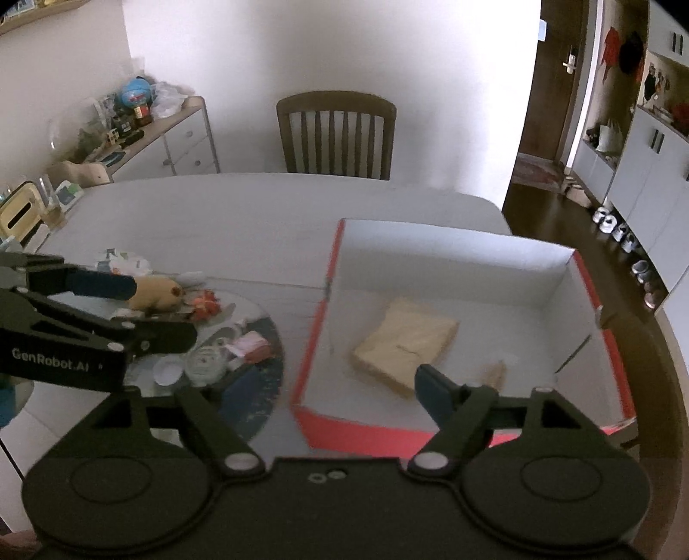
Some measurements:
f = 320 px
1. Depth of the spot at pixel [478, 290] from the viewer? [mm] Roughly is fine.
374 mm
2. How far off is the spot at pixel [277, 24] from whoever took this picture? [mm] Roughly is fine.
831 mm
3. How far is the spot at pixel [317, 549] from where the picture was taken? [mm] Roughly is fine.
36 mm
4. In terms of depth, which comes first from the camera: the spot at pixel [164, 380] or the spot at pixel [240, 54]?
The spot at pixel [164, 380]
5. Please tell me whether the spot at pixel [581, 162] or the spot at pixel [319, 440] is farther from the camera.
The spot at pixel [581, 162]
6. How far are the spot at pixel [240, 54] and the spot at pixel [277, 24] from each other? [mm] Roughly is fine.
189 mm
